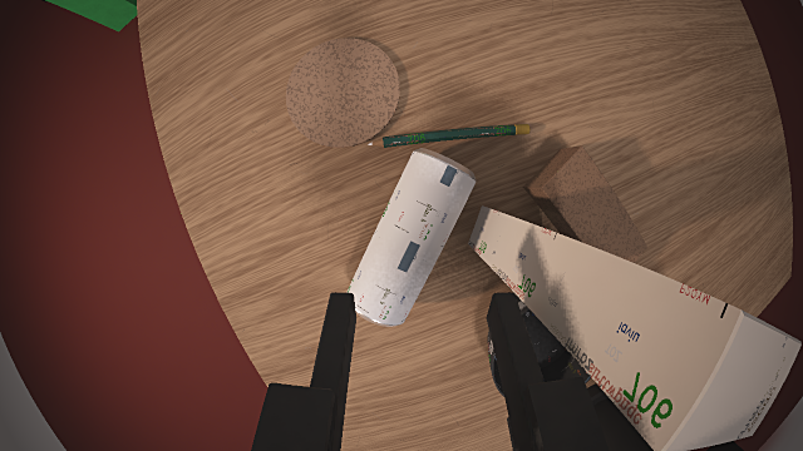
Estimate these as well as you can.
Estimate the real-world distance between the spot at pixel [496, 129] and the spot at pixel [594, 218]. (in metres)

Roughly 0.110m

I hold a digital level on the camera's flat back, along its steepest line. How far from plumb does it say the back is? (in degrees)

Roughly 82 degrees

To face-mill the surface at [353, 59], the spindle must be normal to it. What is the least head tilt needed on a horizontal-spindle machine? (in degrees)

Roughly 90 degrees

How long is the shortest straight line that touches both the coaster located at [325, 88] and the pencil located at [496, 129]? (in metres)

Roughly 0.004m

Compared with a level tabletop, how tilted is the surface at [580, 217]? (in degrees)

Roughly 0 degrees

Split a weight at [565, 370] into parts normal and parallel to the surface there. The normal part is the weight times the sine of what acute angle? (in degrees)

Roughly 10 degrees

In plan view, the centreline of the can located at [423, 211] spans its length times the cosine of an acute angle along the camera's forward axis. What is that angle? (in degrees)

Roughly 22 degrees

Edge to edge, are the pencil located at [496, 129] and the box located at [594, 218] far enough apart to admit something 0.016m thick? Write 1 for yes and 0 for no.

1

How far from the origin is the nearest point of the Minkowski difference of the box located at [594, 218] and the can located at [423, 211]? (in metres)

Roughly 0.049m

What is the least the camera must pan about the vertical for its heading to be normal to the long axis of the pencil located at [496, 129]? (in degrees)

Roughly 7 degrees

